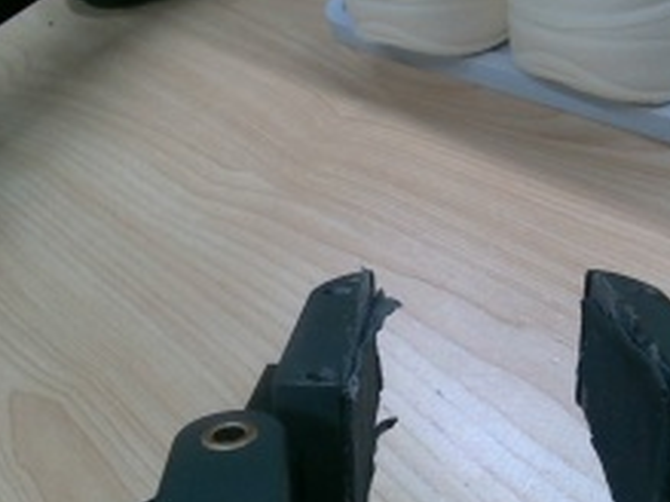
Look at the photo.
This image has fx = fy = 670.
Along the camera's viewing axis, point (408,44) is 28.5 centimeters out.
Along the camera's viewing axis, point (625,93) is 22.6 centimeters out.
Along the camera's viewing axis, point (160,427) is 23.4 centimeters out.
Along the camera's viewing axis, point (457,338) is 21.4 centimeters out.
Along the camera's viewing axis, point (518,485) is 17.6 centimeters out.
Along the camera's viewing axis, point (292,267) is 26.1 centimeters out.
